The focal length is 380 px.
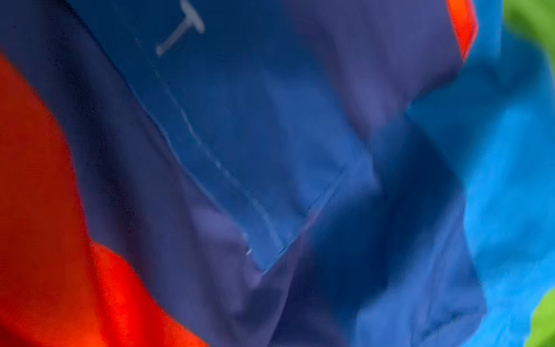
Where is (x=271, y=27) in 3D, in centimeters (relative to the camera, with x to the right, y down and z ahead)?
(-0.1, -3.8, 11.2)

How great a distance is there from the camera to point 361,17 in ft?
0.377

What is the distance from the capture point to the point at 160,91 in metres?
0.111

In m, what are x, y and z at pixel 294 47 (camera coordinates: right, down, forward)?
(0.006, -0.034, 0.114)

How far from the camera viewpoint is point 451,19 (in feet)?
0.400

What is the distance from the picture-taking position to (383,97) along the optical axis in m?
0.121

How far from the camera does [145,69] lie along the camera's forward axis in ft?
0.360

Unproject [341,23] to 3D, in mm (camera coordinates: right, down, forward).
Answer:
(20, -41, 114)

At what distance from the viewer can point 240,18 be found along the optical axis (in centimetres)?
11.1

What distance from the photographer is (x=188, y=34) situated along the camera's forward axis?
4.32 inches

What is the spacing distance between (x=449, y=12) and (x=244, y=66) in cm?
7.0

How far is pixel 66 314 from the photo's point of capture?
0.334ft

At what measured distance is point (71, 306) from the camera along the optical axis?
0.336 ft
